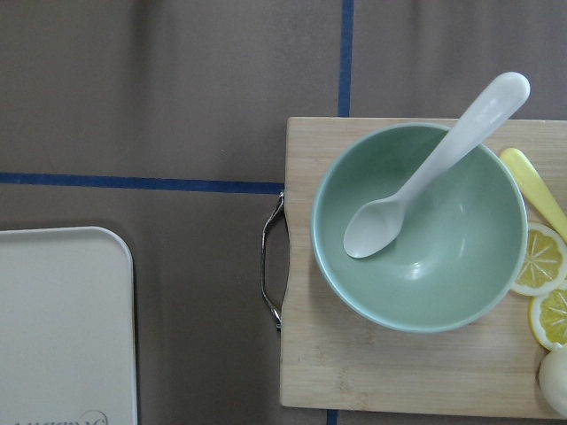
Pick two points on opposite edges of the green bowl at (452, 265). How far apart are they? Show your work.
Physical size ≈ 13.5 cm
Edge pixels: (322, 181), (516, 276)
Apparent size = √((516 − 322)² + (276 − 181)²) = 216 px
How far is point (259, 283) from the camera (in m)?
0.354
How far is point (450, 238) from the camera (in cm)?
30.5
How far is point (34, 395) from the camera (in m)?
0.358
